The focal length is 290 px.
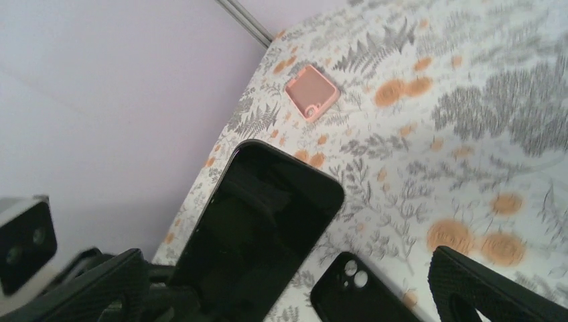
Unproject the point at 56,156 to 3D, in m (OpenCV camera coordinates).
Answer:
(-0.484, -0.015, 0.603)

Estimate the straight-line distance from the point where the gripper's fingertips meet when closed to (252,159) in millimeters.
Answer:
73

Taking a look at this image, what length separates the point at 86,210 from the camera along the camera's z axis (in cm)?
64.5

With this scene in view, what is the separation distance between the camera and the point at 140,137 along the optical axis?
2.285ft

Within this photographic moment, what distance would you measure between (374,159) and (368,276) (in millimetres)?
144

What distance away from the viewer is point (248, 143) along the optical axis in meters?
0.154

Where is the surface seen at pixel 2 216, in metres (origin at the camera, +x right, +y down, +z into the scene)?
(-0.149, 0.028, 0.150)

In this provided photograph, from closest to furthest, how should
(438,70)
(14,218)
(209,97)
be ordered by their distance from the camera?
(14,218) → (438,70) → (209,97)

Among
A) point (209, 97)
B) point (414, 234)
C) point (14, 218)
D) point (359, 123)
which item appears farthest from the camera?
point (209, 97)

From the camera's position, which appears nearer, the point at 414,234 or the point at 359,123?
the point at 414,234

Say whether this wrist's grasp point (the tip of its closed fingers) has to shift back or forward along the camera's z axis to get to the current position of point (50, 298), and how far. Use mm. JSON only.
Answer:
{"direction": "back", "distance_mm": 32}

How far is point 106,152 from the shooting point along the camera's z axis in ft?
2.155

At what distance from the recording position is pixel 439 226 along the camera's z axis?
0.274 m

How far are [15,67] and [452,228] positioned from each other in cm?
77.5

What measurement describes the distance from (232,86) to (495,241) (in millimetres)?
731

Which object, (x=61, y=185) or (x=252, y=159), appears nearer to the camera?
(x=252, y=159)

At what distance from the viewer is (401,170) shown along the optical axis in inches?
13.06

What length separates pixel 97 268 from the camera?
0.077m

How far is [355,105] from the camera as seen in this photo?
0.441 metres

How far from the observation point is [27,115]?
1.867ft

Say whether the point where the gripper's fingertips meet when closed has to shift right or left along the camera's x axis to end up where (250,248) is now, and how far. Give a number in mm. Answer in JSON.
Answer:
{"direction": "left", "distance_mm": 23}

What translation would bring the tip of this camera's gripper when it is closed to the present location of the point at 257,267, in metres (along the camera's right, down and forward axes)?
(-0.019, 0.030, 0.082)

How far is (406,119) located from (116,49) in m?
0.640

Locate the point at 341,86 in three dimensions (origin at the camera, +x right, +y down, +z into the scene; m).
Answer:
(0.095, -0.130, 0.489)

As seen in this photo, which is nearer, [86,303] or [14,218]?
[86,303]

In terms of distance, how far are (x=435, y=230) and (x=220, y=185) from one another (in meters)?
0.219

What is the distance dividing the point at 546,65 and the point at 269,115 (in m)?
0.448
